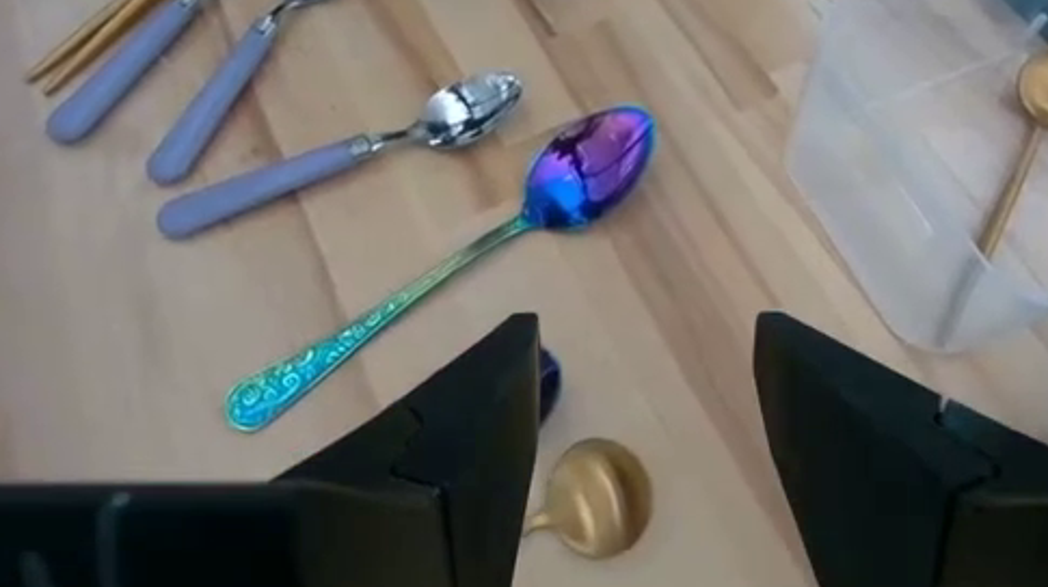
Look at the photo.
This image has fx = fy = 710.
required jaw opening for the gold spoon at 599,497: 3.7 cm.
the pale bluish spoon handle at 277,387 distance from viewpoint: 26.8 cm.
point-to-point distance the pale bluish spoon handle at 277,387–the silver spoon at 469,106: 14.1 cm.
